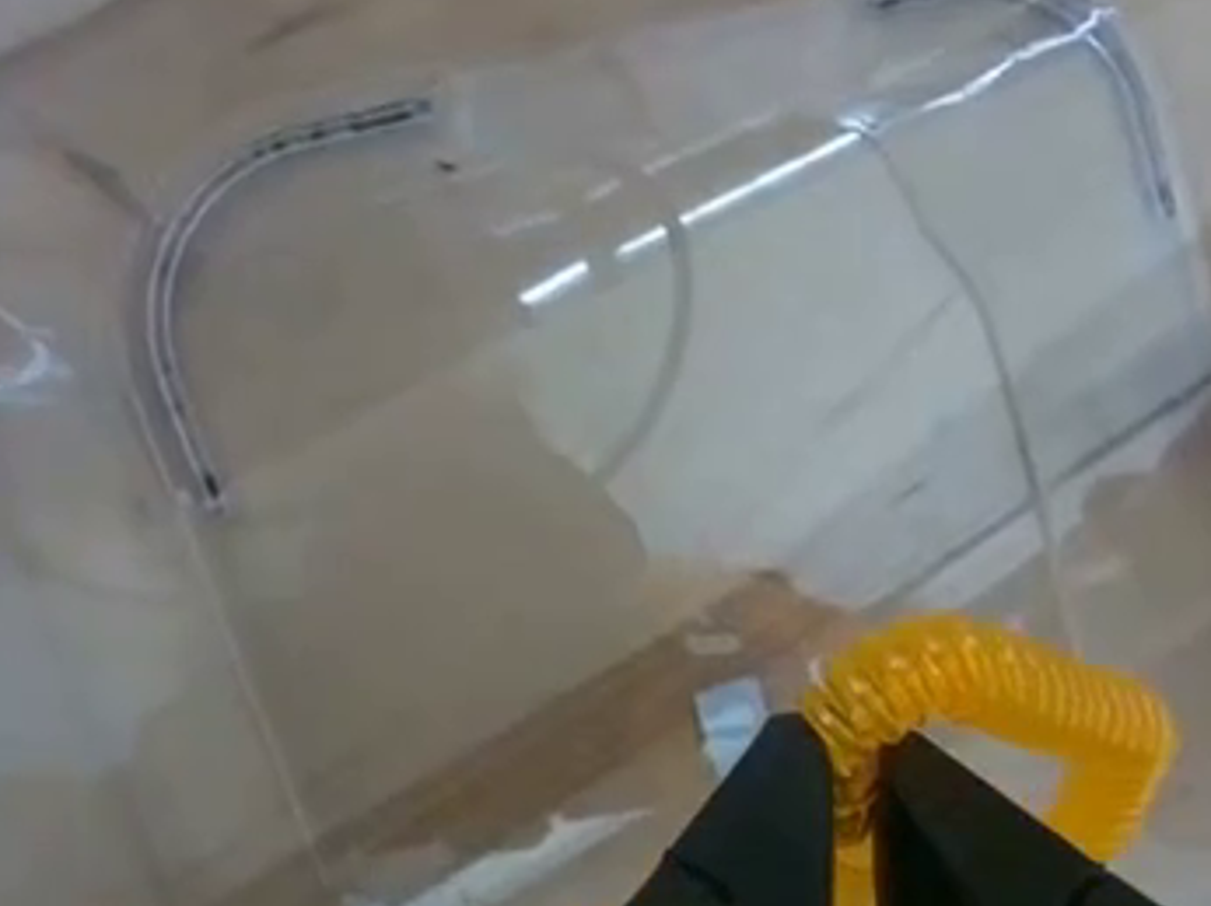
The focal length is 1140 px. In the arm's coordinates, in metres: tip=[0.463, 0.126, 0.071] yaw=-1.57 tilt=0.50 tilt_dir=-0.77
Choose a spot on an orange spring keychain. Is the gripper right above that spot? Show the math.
Orange spring keychain: at (1006, 697)
Spot straight below the gripper: (702, 718)
Error right in the picture: about 0.014 m
Error up in the picture: about 0.008 m
Picture right, in the arm's axes = (cos(yaw), sin(yaw)) = (cos(-1.57), sin(-1.57)) = (0.001, -1.000)
Picture up, in the arm's axes = (-sin(yaw), cos(yaw)) = (1.000, 0.001)
Move = error right * picture right + error up * picture up = 0.014 * (0.001, -1.000) + 0.008 * (1.000, 0.001) = (0.008, -0.014) m
Target = tip + move = (0.463, 0.126) + (0.008, -0.014) = (0.471, 0.112) m
Length of the move = sqrt(0.008^2 + (-0.014)^2) = 0.016 m
Lined up (within 0.02 m)? 0.016 < 0.02, so yes
